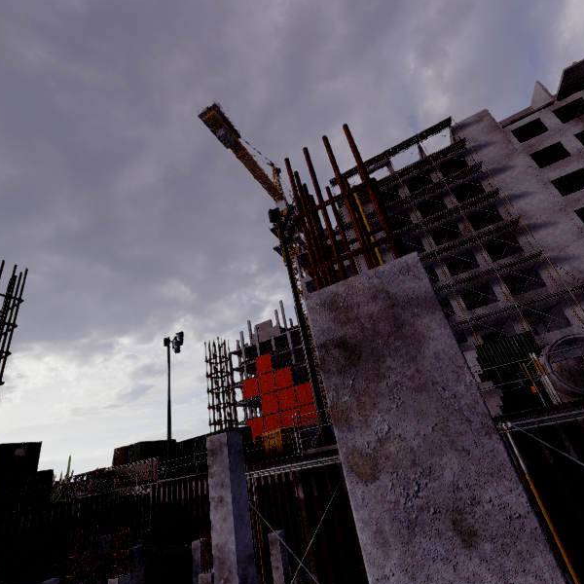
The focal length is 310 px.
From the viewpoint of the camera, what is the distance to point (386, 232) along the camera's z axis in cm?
167

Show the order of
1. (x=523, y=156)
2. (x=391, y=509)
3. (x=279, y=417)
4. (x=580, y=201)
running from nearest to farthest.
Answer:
(x=391, y=509)
(x=580, y=201)
(x=523, y=156)
(x=279, y=417)

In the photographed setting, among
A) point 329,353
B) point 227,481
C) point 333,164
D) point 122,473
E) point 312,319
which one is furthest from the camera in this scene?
point 122,473

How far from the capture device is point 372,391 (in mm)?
1360

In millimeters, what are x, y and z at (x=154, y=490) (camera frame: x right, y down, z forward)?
(-10028, 14451, 22439)

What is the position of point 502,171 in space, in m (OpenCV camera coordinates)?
(23.14, -13.17, 34.74)

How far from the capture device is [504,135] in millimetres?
36033

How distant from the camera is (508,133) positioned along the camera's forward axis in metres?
35.9

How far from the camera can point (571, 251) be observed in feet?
96.5

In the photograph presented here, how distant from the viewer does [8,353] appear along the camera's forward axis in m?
4.08

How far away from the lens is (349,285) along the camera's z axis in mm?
1580

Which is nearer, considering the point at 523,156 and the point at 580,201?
the point at 580,201

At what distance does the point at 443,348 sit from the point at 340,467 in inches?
405

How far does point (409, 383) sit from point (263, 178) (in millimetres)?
62347

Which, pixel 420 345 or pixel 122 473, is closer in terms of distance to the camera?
pixel 420 345

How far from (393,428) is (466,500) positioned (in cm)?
31

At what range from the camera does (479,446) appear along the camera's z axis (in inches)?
44.6

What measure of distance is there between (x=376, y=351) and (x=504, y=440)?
9.41 metres

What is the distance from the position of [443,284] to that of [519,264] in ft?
23.8

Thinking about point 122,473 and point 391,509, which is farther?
point 122,473

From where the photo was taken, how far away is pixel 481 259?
32.7 meters

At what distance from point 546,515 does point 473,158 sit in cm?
3976

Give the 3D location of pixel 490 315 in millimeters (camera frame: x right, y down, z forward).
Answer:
(18886, 2292, 30092)
